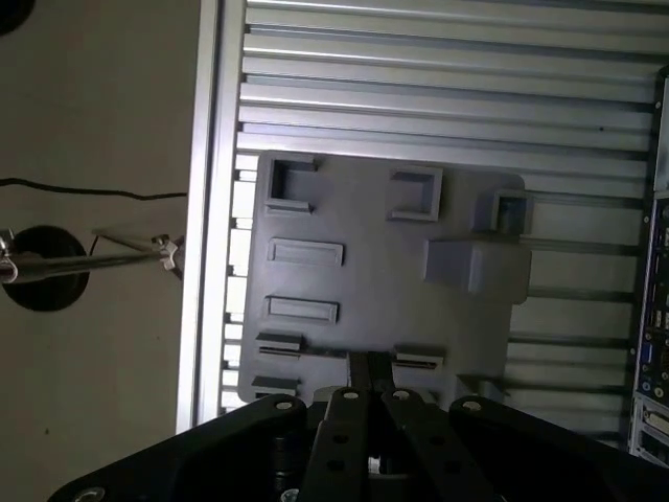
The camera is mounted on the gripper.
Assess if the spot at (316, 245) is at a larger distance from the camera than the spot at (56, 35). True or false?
false
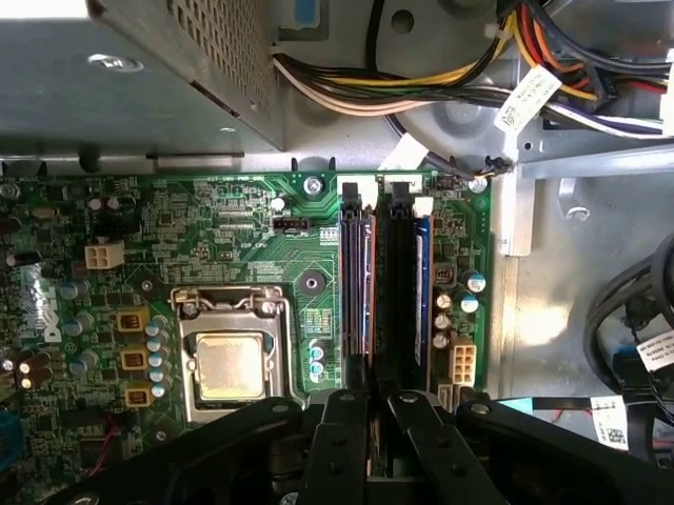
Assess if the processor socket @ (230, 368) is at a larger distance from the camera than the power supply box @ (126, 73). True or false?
true
